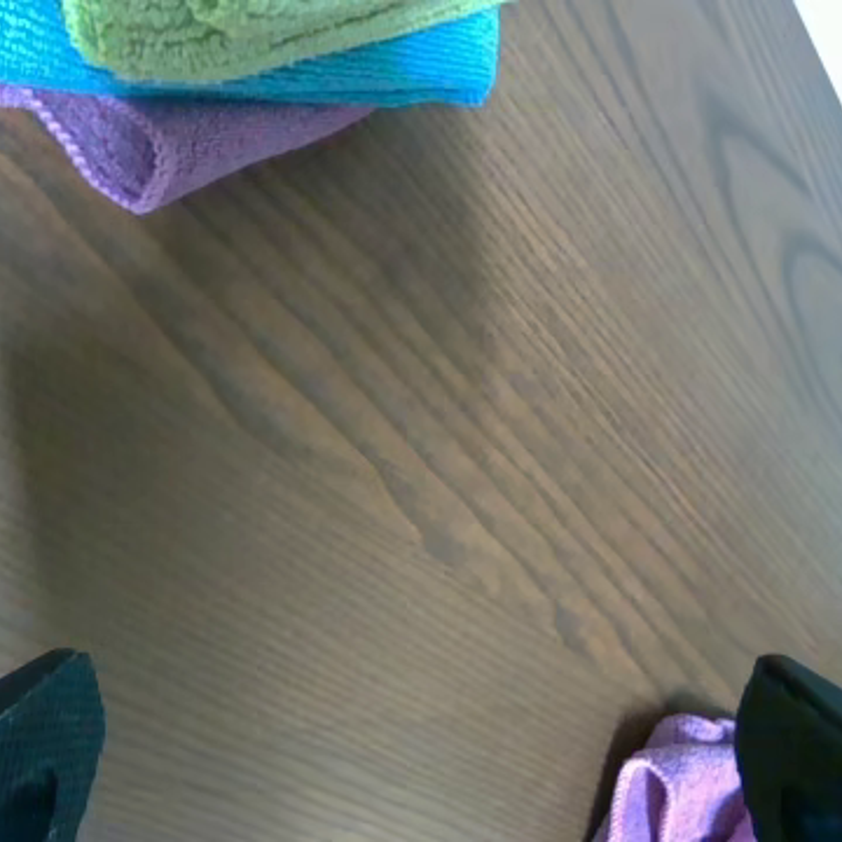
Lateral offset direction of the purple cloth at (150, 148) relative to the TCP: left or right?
Left.
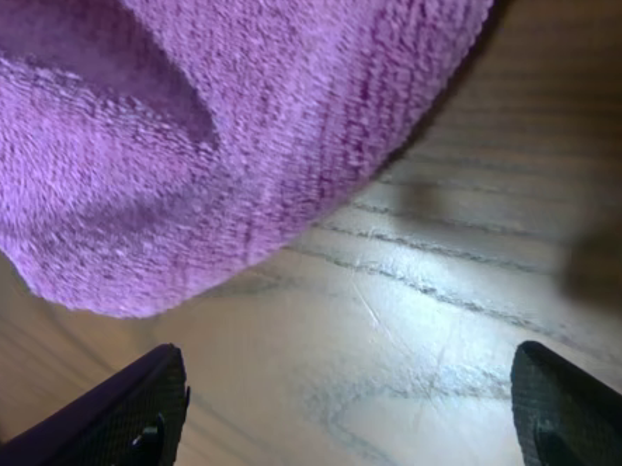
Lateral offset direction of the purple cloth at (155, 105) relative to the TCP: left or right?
Left.
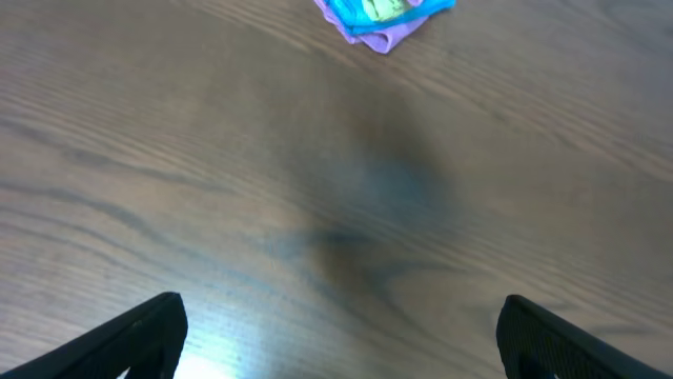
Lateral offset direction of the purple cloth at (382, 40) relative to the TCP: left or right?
Right.
